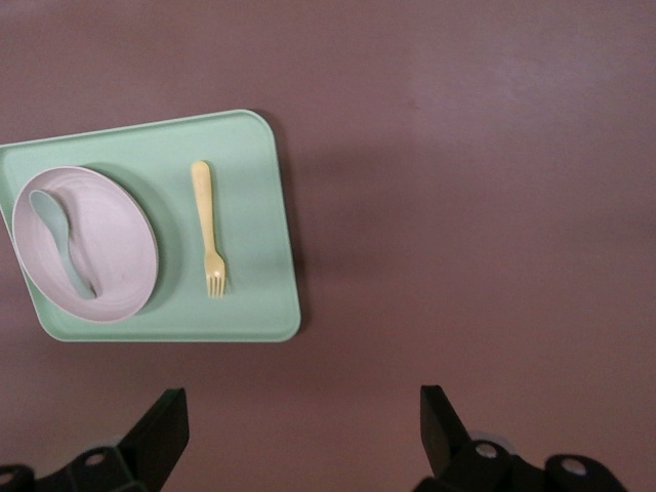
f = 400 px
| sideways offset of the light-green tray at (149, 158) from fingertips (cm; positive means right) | -19.2 |
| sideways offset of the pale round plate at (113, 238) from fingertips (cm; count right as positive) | -25.5 |
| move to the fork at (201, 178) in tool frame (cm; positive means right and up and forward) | -12.9, 10.3, 28.9 |
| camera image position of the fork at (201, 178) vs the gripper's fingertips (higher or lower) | higher |
